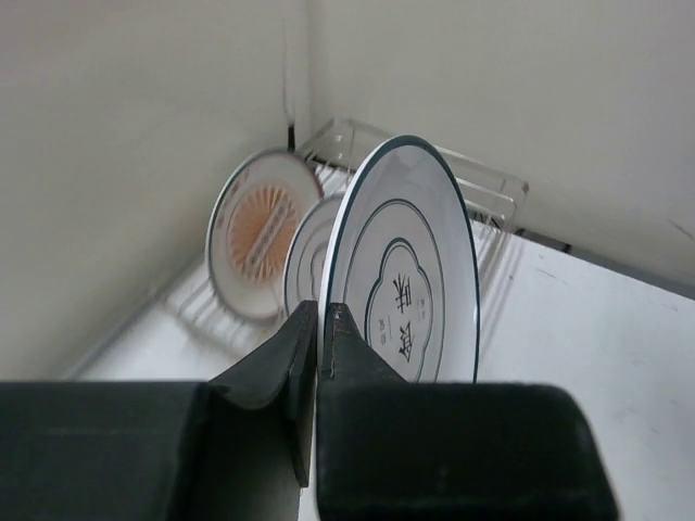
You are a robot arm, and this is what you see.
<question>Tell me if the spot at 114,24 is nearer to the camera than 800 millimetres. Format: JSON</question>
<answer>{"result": true}</answer>
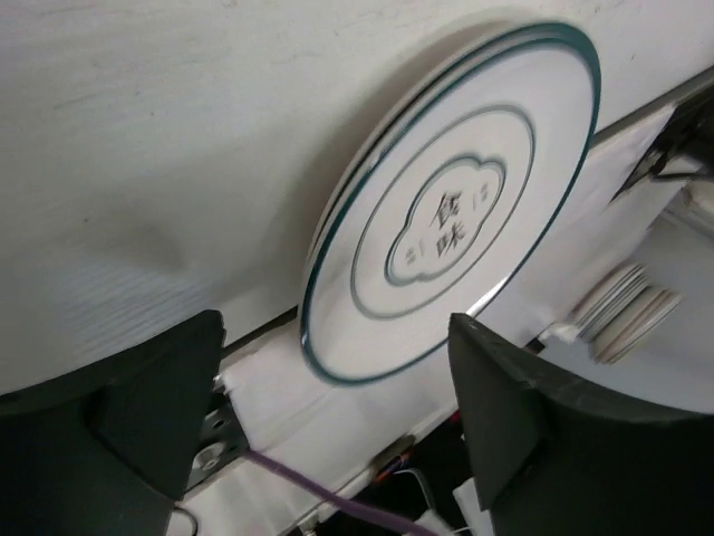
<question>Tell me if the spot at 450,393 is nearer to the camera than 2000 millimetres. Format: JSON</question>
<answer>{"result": true}</answer>
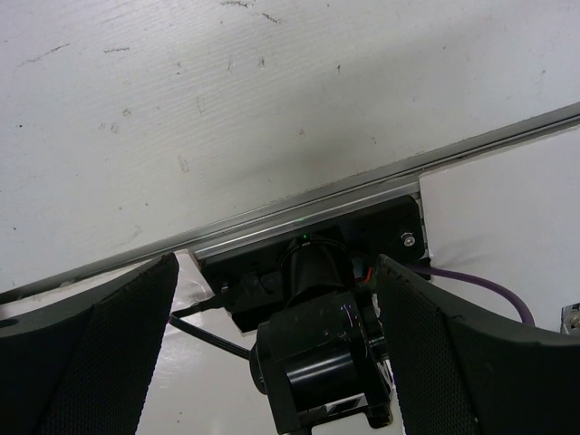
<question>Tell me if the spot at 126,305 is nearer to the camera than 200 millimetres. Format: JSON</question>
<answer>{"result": true}</answer>
